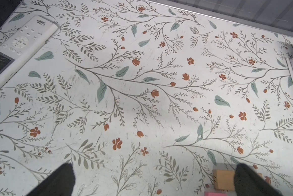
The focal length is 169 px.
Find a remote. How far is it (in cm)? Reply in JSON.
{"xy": [14, 52], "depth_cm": 30.2}
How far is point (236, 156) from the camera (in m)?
0.286
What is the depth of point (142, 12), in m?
0.413
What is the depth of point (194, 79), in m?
0.346
